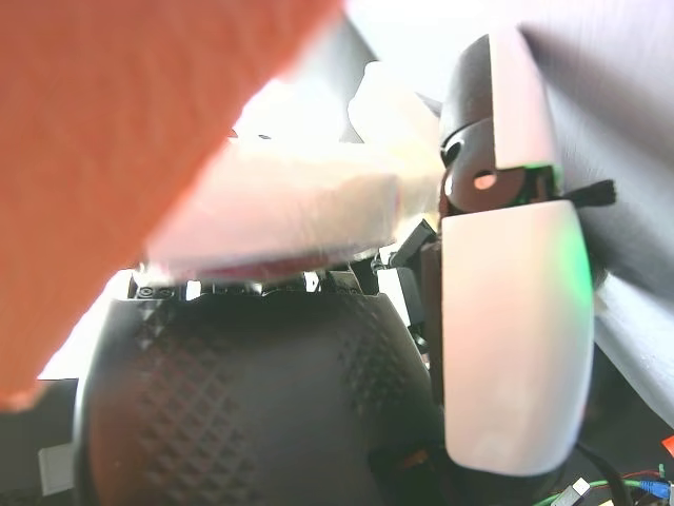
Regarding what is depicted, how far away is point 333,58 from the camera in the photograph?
409mm

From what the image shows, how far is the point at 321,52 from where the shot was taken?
403 millimetres

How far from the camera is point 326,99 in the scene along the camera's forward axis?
1.470 feet
